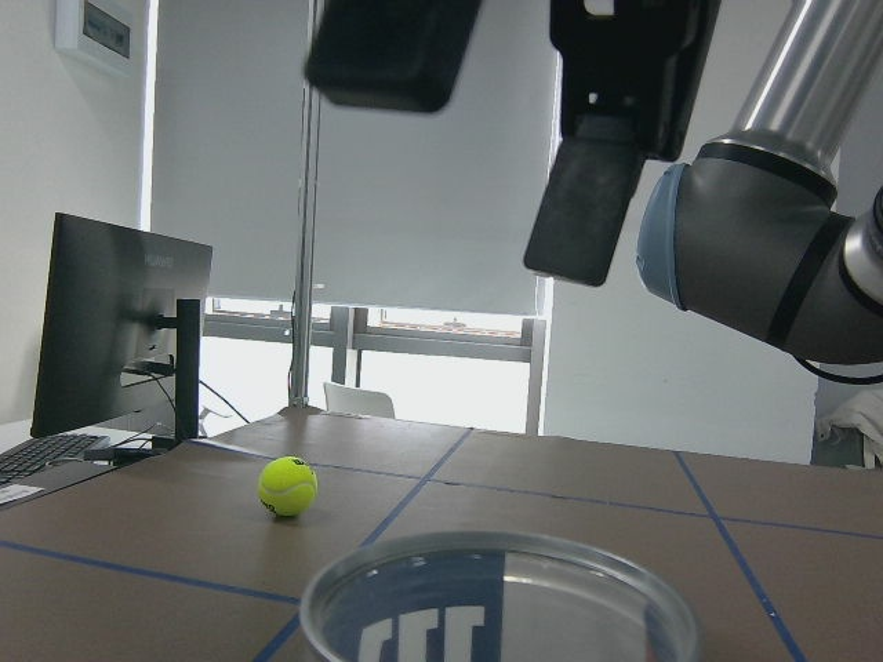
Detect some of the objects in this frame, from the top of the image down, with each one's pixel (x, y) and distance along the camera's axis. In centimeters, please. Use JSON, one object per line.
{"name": "white wall thermostat", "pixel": [95, 32], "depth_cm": 246.1}
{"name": "black computer monitor", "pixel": [123, 315], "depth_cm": 105.3}
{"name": "black keyboard", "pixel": [31, 457], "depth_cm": 117.6}
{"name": "yellow tennis ball", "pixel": [286, 486], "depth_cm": 73.0}

